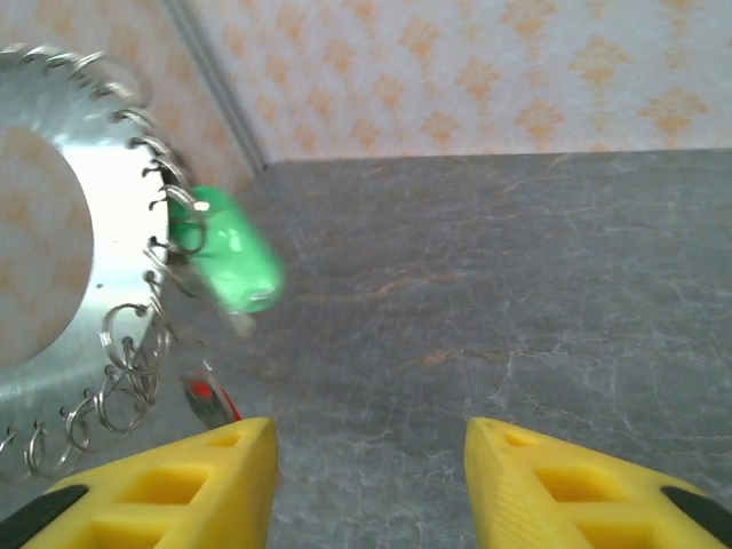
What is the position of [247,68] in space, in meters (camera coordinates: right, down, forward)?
(-0.219, -0.361, 0.791)

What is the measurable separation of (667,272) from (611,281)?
0.042 metres

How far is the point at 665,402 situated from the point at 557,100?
1.263 ft

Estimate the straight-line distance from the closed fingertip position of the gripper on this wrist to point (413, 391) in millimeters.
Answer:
263

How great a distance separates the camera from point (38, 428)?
0.151 m

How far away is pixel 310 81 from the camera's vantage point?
729 mm

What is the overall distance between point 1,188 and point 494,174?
2.201 ft

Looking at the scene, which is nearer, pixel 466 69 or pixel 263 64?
pixel 466 69

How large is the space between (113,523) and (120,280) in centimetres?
10.7

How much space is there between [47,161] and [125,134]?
2.117 feet

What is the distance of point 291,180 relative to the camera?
2.557 feet

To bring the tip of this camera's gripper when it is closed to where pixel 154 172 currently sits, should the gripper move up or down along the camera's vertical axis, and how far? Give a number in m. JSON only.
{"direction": "up", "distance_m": 0.068}

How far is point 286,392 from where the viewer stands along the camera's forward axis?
0.392 m

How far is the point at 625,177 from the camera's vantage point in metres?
0.471

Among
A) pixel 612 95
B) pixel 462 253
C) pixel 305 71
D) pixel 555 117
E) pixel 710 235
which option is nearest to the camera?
pixel 710 235

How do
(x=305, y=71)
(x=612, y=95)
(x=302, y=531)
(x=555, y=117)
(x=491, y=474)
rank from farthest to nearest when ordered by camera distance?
(x=305, y=71) → (x=555, y=117) → (x=612, y=95) → (x=302, y=531) → (x=491, y=474)

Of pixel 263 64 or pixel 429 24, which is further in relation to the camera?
pixel 263 64

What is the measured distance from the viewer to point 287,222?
658 millimetres

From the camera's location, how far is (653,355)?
0.305 metres

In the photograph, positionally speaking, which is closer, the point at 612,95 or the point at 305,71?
the point at 612,95

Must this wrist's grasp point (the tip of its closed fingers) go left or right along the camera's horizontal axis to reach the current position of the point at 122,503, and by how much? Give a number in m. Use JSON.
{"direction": "left", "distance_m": 0.034}

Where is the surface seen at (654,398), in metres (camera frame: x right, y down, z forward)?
(0.181, 0.081, 0.282)

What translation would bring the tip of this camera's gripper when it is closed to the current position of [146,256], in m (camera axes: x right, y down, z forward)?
(-0.074, -0.040, 0.054)

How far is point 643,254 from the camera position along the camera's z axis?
37.9 centimetres

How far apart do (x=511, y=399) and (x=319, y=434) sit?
0.483 ft

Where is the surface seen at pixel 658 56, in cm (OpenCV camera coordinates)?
(29.2, -21.7, 44.9)

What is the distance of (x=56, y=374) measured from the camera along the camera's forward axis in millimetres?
151
